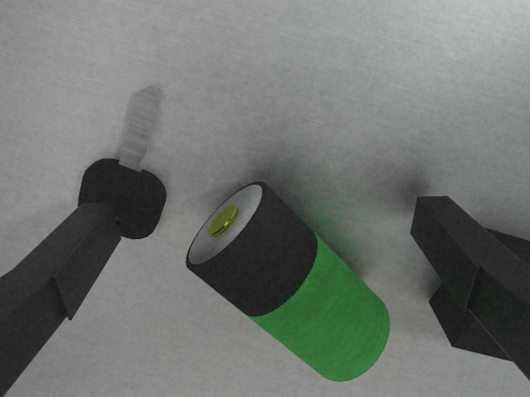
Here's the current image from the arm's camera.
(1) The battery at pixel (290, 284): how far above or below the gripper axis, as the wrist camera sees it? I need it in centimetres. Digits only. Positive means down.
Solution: 0.7
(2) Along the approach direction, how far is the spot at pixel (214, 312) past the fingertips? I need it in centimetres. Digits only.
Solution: 1.1
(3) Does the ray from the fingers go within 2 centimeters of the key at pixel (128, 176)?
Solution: no
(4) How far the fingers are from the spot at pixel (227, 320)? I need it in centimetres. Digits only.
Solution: 5.9
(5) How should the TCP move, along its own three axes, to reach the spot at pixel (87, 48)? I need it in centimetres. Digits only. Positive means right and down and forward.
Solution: -4.9, -4.9, 1.1
